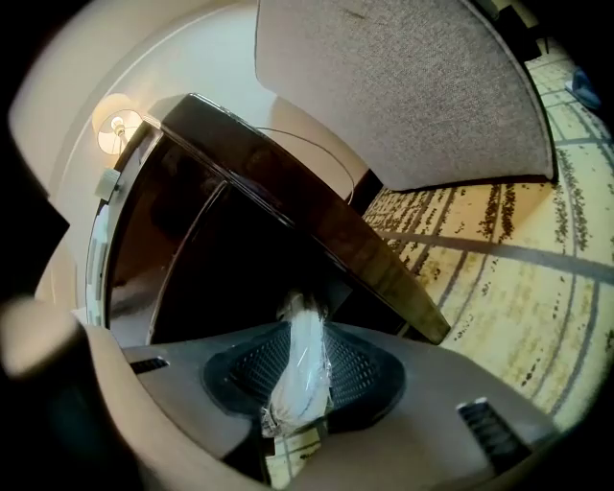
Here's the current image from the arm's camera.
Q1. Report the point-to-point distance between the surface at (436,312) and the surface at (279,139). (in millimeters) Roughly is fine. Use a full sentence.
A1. The segment joining the surface at (436,312) and the surface at (279,139) has a length of 731 millimetres.

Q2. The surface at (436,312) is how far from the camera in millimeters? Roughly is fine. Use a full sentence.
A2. In this image, the depth of the surface at (436,312) is roughly 126 millimetres.

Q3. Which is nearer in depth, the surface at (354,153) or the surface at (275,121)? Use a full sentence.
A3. Out of the surface at (354,153) and the surface at (275,121), closest to the camera is the surface at (275,121).

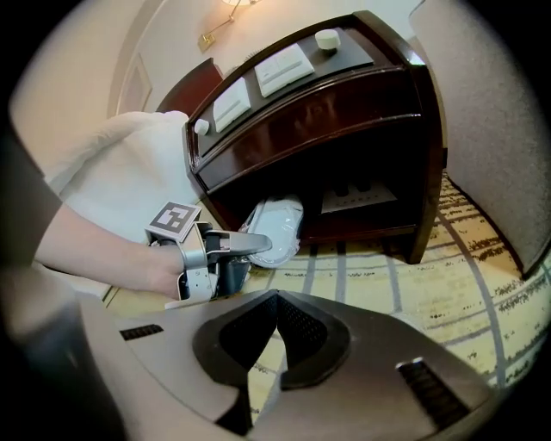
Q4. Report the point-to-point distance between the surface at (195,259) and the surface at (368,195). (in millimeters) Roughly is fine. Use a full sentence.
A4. The segment joining the surface at (195,259) and the surface at (368,195) has a length of 405 millimetres.

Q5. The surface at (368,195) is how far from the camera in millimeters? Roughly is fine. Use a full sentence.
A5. In this image, the depth of the surface at (368,195) is roughly 305 millimetres.

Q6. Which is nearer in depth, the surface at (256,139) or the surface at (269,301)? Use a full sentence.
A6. Out of the surface at (256,139) and the surface at (269,301), closest to the camera is the surface at (269,301).

